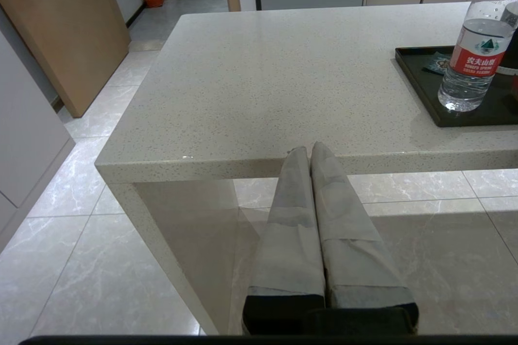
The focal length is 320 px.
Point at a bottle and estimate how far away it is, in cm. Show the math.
Pixel: (494, 16)
Opposite edges: (457, 40), (501, 58)
Apparent size = √((501 − 457)² + (58 − 40)²) = 48 px
Real size ≈ 6.1 cm
Depth = focal length × real size / apparent size = 320 × 6.1 / 48 = 40.7 cm
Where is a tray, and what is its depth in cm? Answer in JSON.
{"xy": [500, 111], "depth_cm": 48.7}
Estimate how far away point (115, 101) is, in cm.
214.1
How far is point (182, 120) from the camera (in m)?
0.494
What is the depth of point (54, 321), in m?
1.126
